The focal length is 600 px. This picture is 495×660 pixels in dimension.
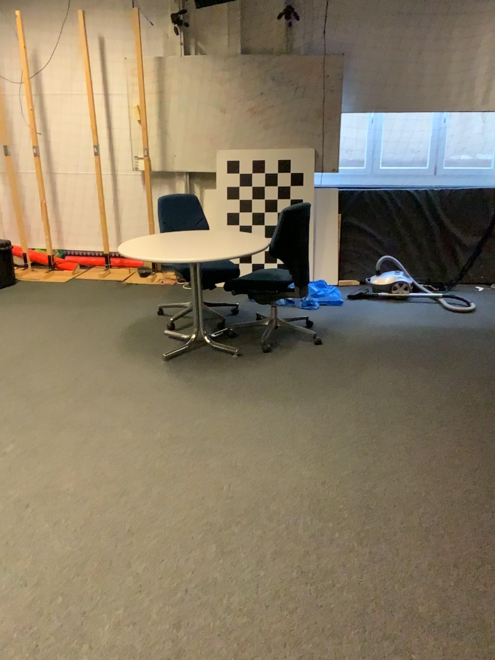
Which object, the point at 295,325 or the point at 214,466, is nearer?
the point at 214,466

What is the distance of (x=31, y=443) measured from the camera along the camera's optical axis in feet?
9.63

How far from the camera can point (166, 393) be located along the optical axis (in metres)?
3.47

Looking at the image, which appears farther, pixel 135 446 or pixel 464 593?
pixel 135 446

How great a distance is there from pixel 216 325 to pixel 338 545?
8.34ft

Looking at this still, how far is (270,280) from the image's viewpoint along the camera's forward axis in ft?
14.1

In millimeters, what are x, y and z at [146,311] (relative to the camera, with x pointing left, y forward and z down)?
(824, 4904, -151)

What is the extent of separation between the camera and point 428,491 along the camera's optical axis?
99.3 inches

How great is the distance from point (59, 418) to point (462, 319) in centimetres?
310

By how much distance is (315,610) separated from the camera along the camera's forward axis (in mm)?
1923

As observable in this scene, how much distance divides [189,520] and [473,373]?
2146 millimetres

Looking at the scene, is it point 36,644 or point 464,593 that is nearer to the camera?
point 36,644

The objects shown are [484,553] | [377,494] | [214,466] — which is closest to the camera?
[484,553]

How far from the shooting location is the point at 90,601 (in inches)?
77.3

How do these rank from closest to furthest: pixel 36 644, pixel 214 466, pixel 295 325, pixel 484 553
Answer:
pixel 36 644 < pixel 484 553 < pixel 214 466 < pixel 295 325

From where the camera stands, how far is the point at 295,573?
6.82 feet

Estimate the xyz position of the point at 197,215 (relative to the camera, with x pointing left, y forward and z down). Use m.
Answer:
(0.40, 4.74, -0.90)

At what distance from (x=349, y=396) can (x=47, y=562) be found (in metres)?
1.86

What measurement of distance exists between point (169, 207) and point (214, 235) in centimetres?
81

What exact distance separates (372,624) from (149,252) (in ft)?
8.53

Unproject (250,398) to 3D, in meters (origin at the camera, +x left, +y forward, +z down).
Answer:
(-0.02, 3.38, 0.39)

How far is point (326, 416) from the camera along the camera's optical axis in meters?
3.19

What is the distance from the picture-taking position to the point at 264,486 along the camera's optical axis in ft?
8.48
